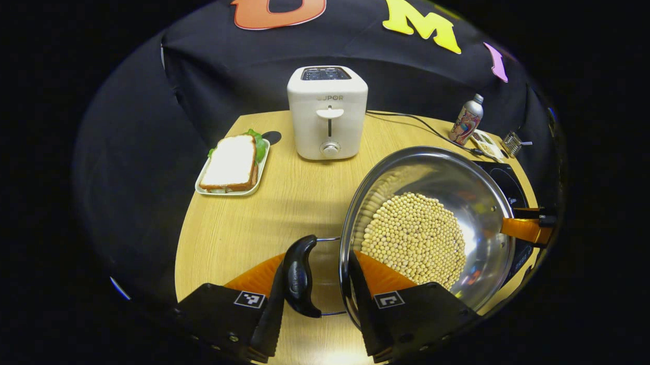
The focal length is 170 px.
**Question:** Find the real distance, not the image one, between the pot handle at pixel [299, 275] and the spot at [420, 108]. Use mm. Reply in plain English.
**Answer:** 680 millimeters

**Question:** Looking at this photo, what's the depth of the spot at [420, 108]? Use mm. Reply in plain English.
**Answer:** I'd say 499 millimeters.

**Question:** At what distance from the camera does the spot at [433, 270] appear? Use mm. Reply in plain English.
**Answer:** I'd say 137 millimeters.

**Question:** Which is further off, the spot at [271, 162] or the pot handle at pixel [299, 275]? Reply in plain English.
**Answer:** The spot at [271, 162] sits farther back.

**Question:** Which one is farther, camera-wise: the spot at [286, 85] or the spot at [324, 120]? Reply in plain English.
**Answer:** The spot at [286, 85] sits farther back.

